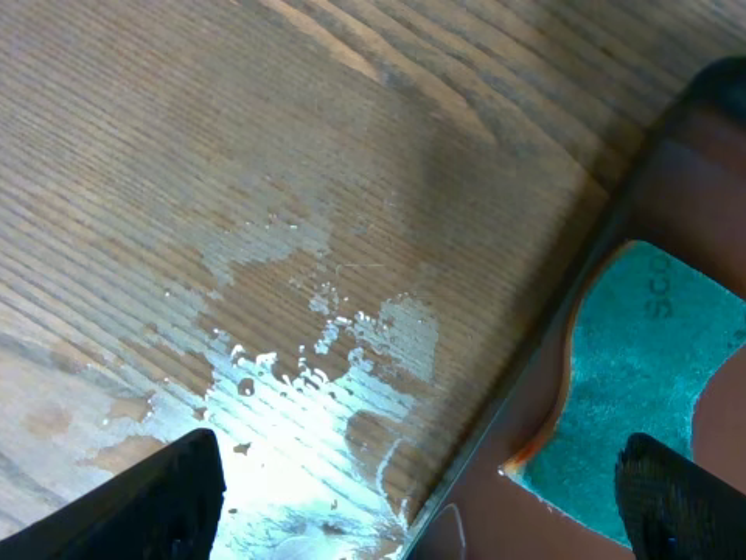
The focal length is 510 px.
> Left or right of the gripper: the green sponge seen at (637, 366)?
Right
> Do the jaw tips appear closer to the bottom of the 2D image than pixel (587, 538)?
No
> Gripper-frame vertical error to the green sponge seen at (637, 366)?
Down: 2.0 in
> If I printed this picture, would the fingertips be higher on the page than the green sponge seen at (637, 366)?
No
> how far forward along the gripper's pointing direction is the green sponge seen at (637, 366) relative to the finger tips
4.0 in
